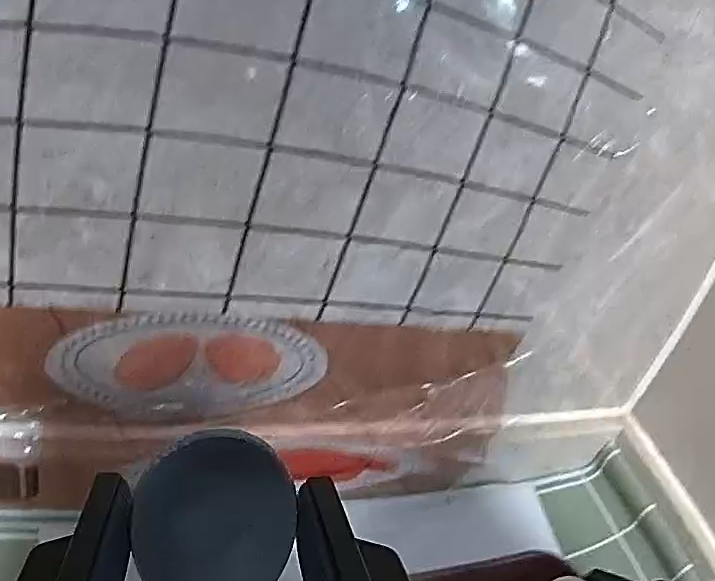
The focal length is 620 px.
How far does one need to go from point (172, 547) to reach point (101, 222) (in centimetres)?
12.1

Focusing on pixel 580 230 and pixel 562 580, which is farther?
pixel 580 230

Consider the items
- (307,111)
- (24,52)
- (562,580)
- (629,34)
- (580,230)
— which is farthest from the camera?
(580,230)

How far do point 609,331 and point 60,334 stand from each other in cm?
29.5

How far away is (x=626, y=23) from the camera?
22.5 centimetres

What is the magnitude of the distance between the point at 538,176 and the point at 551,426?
7.14 inches

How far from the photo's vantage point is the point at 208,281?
8.74 inches

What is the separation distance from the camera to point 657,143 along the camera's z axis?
0.271 metres

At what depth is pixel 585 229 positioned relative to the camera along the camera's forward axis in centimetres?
28.4

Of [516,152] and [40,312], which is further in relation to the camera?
[516,152]

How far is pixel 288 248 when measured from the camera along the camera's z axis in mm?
227

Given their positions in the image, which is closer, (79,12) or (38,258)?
(79,12)

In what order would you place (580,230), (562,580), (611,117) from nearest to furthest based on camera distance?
1. (562,580)
2. (611,117)
3. (580,230)

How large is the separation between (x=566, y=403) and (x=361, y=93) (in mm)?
255

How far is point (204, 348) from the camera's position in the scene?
0.239 m

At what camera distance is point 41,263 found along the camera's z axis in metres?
0.190

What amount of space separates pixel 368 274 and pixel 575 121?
0.365ft

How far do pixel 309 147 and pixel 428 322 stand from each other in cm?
10.7

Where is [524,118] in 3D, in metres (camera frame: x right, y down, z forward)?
(0.069, -0.068, 0.233)

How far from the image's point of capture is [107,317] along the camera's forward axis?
213 millimetres

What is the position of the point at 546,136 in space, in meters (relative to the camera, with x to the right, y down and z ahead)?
(0.081, -0.063, 0.243)

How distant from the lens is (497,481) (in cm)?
36.9

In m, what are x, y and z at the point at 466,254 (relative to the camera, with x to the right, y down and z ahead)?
(0.047, -0.016, 0.263)
